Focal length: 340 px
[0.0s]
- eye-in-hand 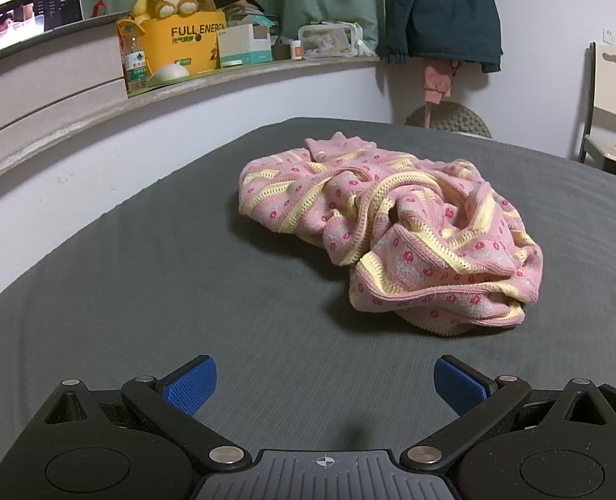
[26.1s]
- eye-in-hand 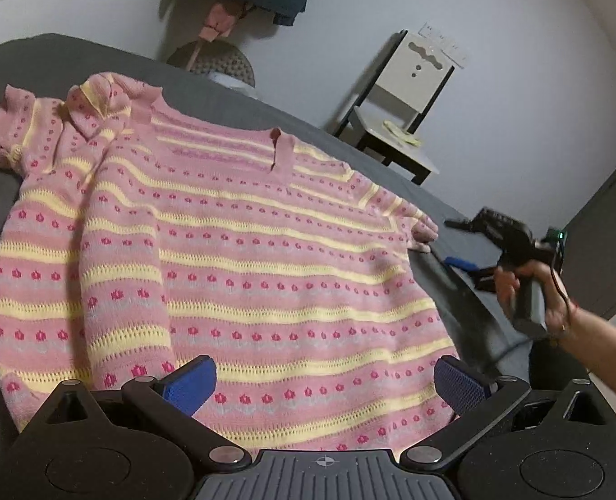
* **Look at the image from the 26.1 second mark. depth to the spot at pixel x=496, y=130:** 180.2cm
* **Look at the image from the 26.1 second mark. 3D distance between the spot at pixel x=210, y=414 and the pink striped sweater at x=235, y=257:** 14.6cm
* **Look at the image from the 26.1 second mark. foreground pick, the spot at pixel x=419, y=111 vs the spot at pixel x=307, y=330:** the spot at pixel x=307, y=330
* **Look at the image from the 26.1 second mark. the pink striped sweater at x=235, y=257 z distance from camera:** 29.9cm
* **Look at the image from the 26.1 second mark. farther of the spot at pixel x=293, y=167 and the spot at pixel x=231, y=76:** the spot at pixel x=231, y=76
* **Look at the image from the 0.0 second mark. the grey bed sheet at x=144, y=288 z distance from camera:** 29.3cm
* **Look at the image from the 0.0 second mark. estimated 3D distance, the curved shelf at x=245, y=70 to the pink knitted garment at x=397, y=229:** 57.6cm
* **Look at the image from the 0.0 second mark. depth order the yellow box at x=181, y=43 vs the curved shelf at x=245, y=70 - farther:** the yellow box
